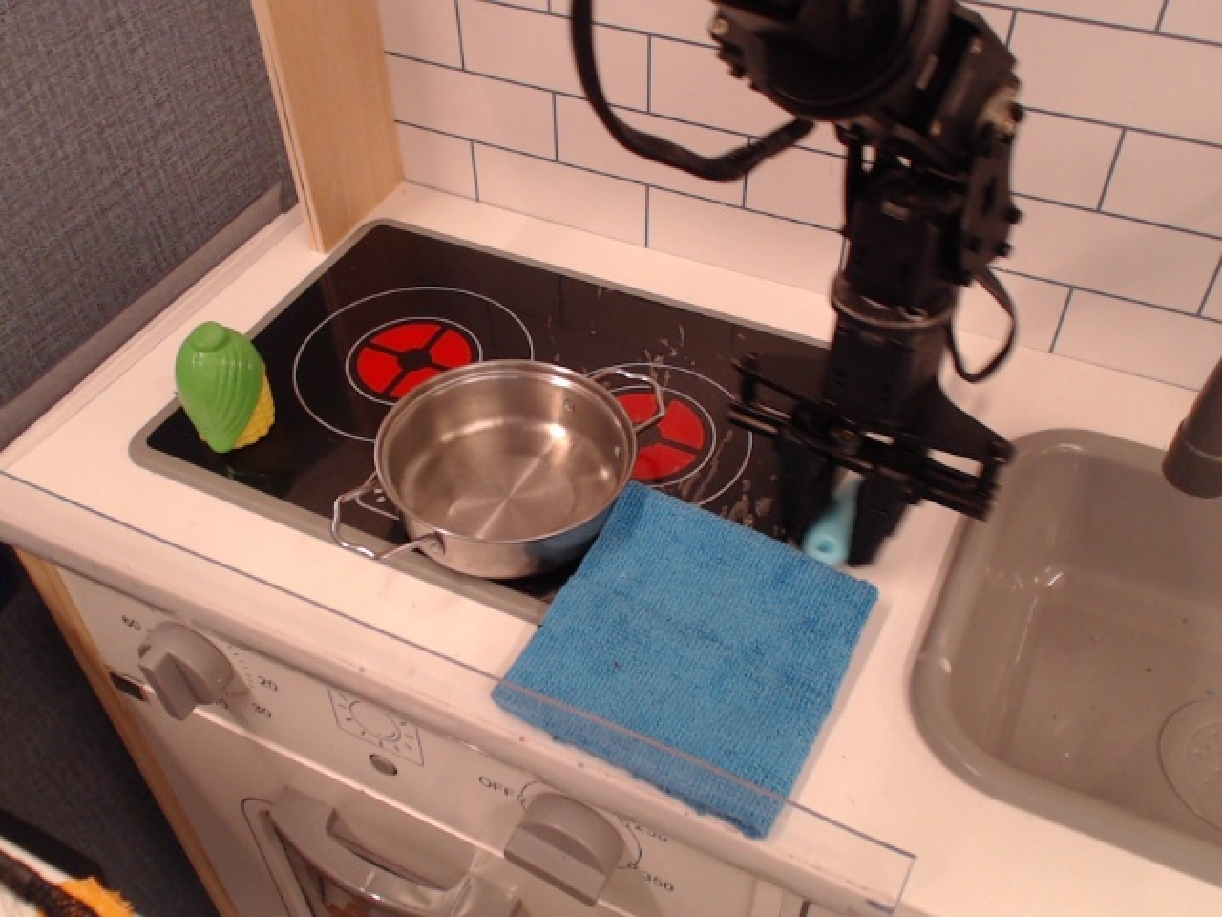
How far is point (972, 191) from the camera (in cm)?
33.6
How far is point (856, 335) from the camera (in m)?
0.384
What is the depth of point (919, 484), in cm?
40.9
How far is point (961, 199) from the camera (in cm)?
35.9
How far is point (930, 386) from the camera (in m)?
0.418
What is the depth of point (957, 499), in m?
0.403
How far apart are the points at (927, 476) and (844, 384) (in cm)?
4.5
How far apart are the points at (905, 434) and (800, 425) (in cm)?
4.0
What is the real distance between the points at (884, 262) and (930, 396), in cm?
6.8
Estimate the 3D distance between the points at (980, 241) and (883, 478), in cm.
8.9
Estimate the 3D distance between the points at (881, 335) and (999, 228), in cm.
4.9
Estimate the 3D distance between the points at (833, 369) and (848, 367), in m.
0.006
